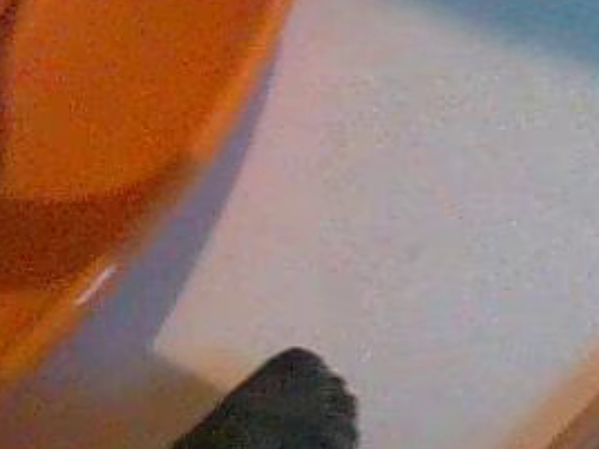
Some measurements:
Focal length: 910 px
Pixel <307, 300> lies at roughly 0.13 metres from the camera.
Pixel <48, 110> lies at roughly 0.15 metres from the camera.
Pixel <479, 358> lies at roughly 0.11 metres from the camera.
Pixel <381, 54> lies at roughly 0.14 metres from the camera.
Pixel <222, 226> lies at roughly 0.14 metres from the camera.
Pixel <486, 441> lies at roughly 0.11 metres from the camera.
